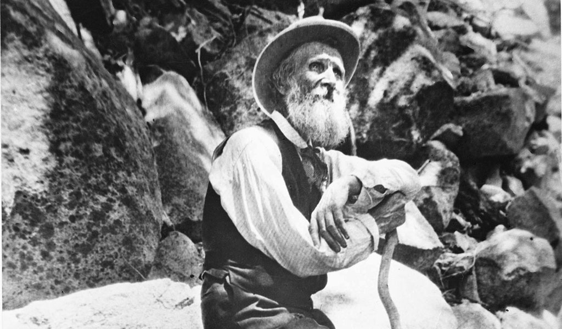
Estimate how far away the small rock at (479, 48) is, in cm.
283.8
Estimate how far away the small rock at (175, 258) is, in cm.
221.9
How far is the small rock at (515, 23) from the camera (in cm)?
273.2
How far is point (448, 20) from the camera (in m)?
2.88
